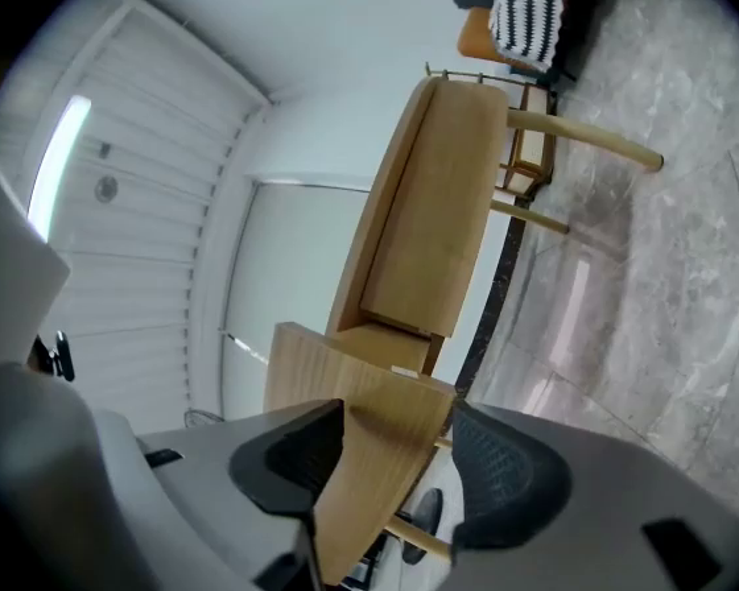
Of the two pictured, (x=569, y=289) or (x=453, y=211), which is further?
(x=569, y=289)

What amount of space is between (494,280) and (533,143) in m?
0.811

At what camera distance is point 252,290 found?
6.787 feet

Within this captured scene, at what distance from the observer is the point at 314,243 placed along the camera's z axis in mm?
1776

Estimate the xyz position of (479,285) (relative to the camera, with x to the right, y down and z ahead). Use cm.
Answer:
(65.2, -6.2, 107.3)

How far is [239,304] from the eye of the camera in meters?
2.157

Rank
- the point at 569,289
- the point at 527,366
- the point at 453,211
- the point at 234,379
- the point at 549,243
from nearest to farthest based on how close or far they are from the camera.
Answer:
the point at 453,211
the point at 569,289
the point at 527,366
the point at 549,243
the point at 234,379

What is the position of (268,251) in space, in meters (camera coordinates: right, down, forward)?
(-1.064, -0.463, 1.990)

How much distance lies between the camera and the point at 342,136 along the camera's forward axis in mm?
1456

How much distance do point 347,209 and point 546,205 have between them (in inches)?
57.23

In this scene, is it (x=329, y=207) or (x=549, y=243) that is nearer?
(x=549, y=243)

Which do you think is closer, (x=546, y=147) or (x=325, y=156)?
(x=546, y=147)

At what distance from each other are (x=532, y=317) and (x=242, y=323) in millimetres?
2615

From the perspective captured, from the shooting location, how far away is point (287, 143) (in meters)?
1.702

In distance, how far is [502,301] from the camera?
3.345 ft

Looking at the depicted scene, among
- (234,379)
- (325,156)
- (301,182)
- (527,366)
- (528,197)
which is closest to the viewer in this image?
(527,366)

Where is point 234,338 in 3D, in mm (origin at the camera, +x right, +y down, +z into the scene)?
(-1661, 508, 2202)

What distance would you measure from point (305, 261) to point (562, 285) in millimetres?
1822

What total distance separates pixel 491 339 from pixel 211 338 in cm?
299.9

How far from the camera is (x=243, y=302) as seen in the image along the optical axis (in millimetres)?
2129

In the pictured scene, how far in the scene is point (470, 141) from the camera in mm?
209

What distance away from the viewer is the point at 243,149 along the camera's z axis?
6.148ft

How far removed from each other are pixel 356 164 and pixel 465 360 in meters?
1.605
